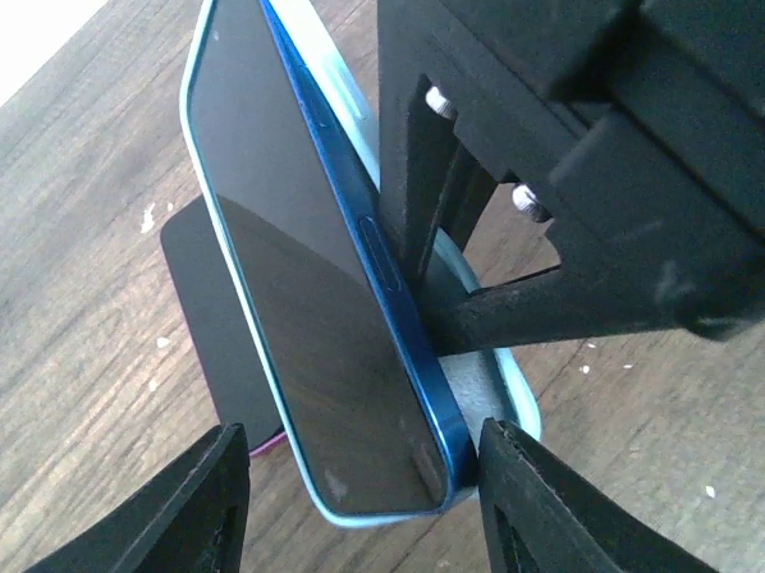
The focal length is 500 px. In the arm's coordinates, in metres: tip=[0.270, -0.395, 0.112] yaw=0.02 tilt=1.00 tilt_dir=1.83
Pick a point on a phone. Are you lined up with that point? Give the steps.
Phone: at (376, 431)
Going straight down, the gripper lands at: (394, 467)
Offset right in the image ≈ -0.005 m
Offset up in the image ≈ 0.009 m
Image right, in the arm's axes = (cos(yaw), sin(yaw)) = (cos(0.02), sin(0.02)) = (1.000, 0.020)
Image up, in the arm's axes = (-sin(yaw), cos(yaw)) = (-0.020, 1.000)
Move = offset right × image right + offset up × image up = -0.005 × (1.000, 0.020) + 0.009 × (-0.020, 1.000) = (-0.005, 0.009) m
New position = tip + move = (0.270, -0.395) + (-0.005, 0.009) = (0.265, -0.386) m
Distance to move = √((-0.005)² + 0.009²) = 0.010 m
Lined up (within 0.02 m)? 0.010 < 0.02, so yes
